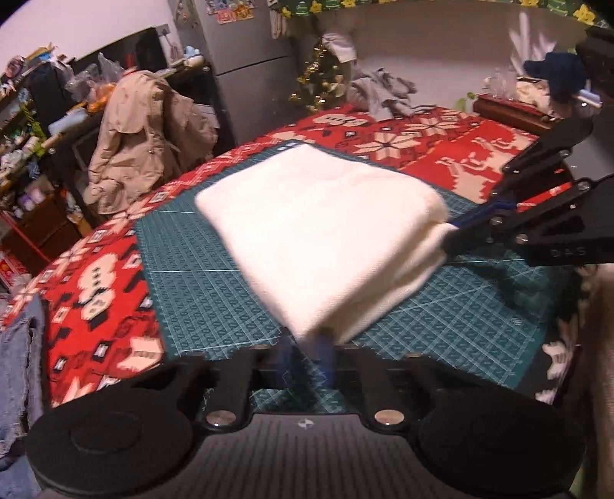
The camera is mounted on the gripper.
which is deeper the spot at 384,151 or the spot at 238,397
The spot at 384,151.
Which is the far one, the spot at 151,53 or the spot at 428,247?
The spot at 151,53.
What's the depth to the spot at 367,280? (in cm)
15.9 centimetres.
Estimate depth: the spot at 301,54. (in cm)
131.8 centimetres.
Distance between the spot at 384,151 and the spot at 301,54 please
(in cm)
144.5 centimetres.
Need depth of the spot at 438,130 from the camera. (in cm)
39.4 centimetres.
